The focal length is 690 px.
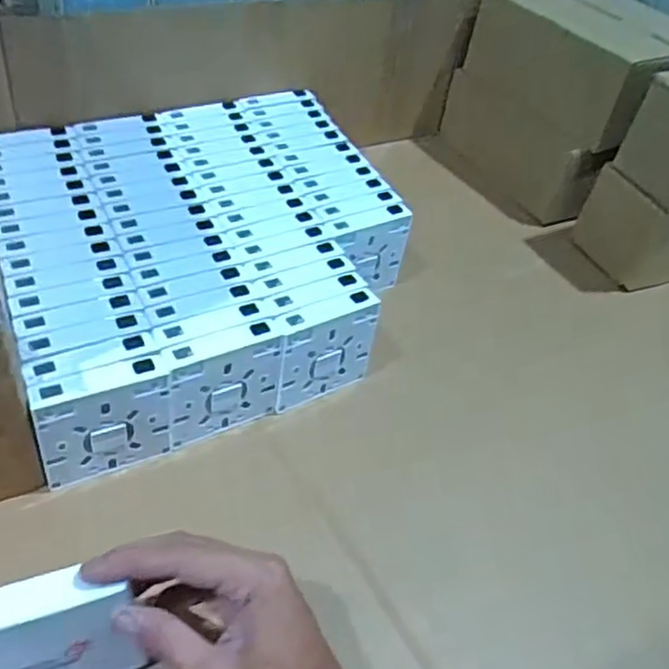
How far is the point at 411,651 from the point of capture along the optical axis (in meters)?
0.421

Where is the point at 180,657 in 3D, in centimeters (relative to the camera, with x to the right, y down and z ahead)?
(-7.4, 15.4, 32.4)

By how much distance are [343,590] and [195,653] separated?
138 millimetres

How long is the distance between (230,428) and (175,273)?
124mm

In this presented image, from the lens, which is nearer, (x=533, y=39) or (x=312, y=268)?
(x=312, y=268)

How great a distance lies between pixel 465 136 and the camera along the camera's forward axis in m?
0.863

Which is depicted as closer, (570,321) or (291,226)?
(291,226)

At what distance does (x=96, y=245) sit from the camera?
52.6 cm

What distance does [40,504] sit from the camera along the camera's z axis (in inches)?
18.11

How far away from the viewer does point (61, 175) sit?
1.907 feet

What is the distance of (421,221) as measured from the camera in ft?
2.589

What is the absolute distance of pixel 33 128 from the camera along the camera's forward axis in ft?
2.040

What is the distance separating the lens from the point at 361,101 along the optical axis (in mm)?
804

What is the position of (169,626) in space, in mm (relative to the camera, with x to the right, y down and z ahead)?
(-81, 143, 334)

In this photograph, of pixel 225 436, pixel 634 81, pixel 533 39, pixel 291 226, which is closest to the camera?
pixel 225 436

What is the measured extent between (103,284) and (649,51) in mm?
537

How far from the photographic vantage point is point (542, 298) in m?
0.704

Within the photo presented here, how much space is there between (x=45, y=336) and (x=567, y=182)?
0.561 metres

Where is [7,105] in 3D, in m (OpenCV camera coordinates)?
(-0.284, -0.199, 0.602)

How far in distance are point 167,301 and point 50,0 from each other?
29.1cm

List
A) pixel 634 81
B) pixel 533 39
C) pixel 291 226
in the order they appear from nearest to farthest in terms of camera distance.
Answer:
1. pixel 291 226
2. pixel 634 81
3. pixel 533 39

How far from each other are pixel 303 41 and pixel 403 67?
13.0cm

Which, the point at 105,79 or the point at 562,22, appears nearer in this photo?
the point at 105,79
